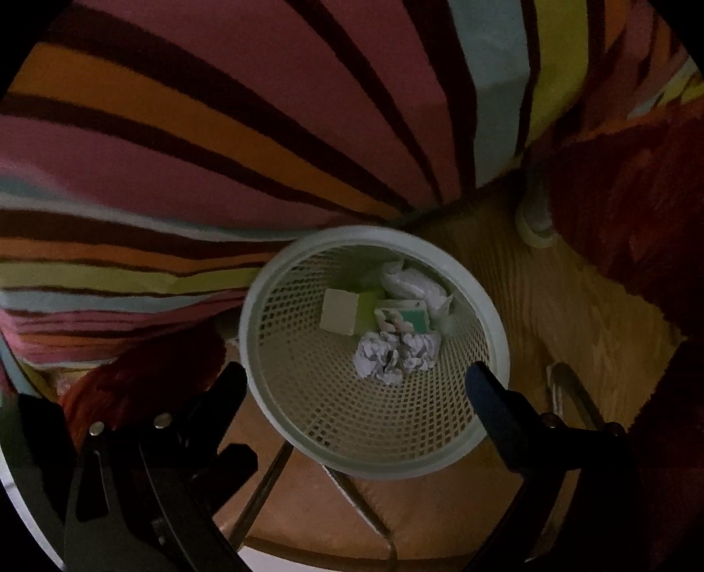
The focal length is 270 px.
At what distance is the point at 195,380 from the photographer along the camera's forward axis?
0.330 m

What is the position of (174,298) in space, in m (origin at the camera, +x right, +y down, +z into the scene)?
(-0.157, 0.009, 0.193)

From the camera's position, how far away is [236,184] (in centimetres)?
10.6

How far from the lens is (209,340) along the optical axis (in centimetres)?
38.3

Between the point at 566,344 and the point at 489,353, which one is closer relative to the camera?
the point at 489,353

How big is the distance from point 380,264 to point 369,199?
0.199 meters

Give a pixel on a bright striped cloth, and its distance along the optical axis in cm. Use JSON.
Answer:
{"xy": [220, 132], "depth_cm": 7.5}

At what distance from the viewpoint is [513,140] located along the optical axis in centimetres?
14.5

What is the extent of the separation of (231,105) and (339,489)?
0.714 m

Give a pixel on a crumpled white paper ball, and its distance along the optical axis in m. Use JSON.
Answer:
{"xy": [396, 354], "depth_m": 0.382}

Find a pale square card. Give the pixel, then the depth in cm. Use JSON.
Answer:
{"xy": [340, 311], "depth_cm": 34.8}

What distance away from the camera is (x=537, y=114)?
0.113 meters

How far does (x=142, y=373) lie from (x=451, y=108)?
1.274 feet

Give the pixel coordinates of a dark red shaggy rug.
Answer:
(638, 198)

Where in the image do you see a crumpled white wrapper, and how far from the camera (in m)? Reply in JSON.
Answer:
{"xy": [416, 284], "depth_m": 0.340}

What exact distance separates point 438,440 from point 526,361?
0.789ft

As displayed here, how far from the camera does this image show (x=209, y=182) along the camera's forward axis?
0.097 m

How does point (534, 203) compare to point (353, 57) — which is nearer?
point (353, 57)

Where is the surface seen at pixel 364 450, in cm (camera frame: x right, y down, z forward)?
(0.8, 17.9, 26.0)

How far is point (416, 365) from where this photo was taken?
1.259ft

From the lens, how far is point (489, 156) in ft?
0.548

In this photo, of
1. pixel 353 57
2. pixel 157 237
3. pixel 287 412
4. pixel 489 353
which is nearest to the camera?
pixel 353 57
